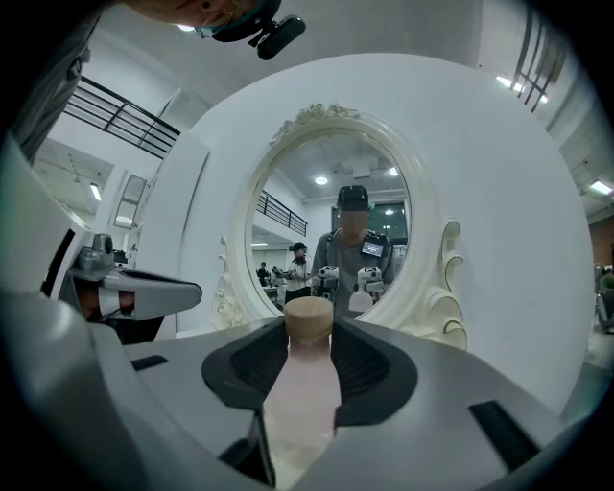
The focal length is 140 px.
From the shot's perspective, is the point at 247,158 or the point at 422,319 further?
the point at 247,158

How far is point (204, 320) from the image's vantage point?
0.484 m

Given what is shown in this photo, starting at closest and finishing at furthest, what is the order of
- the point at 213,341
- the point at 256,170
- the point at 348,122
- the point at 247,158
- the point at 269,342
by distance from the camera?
the point at 213,341, the point at 269,342, the point at 348,122, the point at 256,170, the point at 247,158

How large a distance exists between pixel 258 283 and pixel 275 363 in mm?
339

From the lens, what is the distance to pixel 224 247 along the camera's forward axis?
43.3 centimetres

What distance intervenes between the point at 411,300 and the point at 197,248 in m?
0.817

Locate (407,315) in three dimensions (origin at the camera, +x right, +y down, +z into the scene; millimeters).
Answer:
(161, 118, 199)

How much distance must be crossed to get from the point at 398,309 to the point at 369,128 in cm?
41.8

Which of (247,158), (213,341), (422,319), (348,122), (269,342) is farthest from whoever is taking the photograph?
(247,158)

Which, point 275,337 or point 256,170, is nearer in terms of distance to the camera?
point 275,337

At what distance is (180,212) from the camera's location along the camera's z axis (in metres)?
0.693

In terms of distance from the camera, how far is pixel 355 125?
325 millimetres

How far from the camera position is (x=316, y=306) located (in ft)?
0.335

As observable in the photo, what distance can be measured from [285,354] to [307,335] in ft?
0.089

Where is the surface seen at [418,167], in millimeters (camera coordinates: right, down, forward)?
(225, -161, 237)

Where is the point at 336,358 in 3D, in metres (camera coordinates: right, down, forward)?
(0.019, 0.084, 0.090)

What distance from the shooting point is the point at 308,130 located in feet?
1.347

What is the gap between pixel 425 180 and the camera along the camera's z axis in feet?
0.753

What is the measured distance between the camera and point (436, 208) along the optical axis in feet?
0.695

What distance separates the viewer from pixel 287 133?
41.5 cm

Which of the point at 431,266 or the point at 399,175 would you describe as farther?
the point at 399,175

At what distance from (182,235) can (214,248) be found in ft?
1.413

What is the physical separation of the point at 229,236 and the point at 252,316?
255 millimetres
